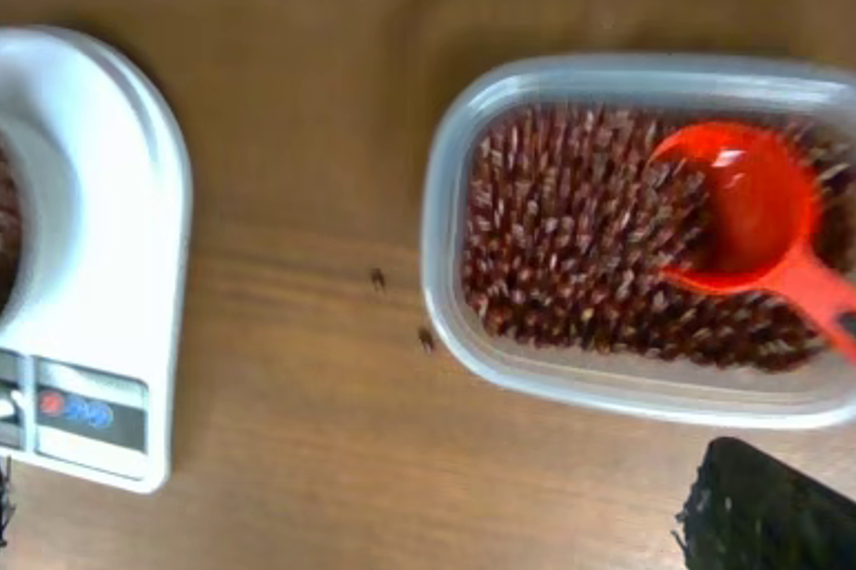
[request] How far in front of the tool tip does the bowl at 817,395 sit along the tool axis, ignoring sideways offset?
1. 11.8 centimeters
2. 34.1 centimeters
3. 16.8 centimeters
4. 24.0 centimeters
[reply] 1
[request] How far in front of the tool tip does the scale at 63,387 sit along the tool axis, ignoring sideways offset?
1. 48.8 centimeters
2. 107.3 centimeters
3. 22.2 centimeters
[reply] 3
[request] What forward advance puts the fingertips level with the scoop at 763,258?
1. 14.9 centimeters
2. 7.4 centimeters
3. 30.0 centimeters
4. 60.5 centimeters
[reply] 1
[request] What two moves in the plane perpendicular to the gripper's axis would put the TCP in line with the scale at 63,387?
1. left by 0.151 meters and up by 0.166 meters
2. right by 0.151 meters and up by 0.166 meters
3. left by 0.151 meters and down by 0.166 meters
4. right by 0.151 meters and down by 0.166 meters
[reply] 3
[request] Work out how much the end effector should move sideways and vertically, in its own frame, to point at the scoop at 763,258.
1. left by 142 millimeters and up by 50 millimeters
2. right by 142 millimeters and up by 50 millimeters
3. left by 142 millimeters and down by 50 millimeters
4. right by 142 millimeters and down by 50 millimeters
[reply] 4
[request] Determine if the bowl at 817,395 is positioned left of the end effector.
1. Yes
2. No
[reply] 2
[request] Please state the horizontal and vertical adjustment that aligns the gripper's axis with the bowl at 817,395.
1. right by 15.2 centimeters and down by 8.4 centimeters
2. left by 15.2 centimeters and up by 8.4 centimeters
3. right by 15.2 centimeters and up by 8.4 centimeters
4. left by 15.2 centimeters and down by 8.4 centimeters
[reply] 1
